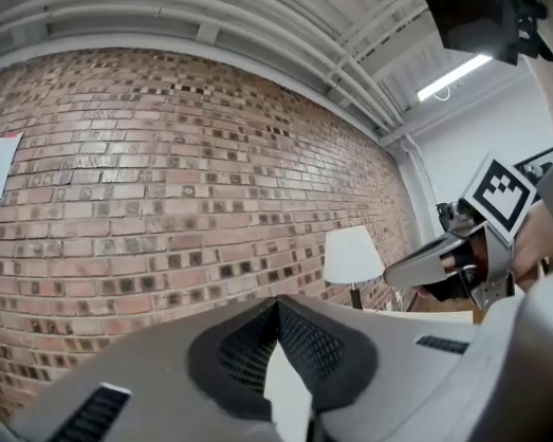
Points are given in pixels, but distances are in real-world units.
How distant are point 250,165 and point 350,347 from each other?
71.1cm

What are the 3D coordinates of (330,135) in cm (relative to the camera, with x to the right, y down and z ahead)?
(44.5, -69.3, 118.0)

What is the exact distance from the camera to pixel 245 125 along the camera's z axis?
2.368ft

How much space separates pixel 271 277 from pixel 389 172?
2.257 metres

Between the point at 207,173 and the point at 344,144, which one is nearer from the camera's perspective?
the point at 207,173

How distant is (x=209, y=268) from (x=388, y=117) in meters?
2.570

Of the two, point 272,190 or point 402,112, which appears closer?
point 272,190

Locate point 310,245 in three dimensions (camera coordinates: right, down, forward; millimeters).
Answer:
(165, 121, 762)

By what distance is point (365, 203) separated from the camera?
1206 mm

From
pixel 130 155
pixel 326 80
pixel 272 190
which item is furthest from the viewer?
pixel 326 80

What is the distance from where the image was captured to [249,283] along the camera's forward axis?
553 mm

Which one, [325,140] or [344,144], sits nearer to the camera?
[325,140]

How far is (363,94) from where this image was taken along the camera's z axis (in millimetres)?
1275

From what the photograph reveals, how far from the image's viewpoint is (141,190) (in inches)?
16.39

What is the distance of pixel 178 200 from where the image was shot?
482 millimetres

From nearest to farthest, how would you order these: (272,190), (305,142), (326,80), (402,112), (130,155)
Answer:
(130,155)
(272,190)
(305,142)
(326,80)
(402,112)

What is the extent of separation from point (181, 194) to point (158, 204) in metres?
0.087

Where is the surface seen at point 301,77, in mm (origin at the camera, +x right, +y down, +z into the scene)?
(274, -1457, 1282)

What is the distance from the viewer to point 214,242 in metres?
0.521

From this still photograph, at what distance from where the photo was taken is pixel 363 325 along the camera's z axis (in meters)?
0.063

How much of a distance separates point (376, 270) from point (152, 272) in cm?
67.1

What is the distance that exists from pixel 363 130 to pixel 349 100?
0.454m

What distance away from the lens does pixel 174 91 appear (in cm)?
54.0
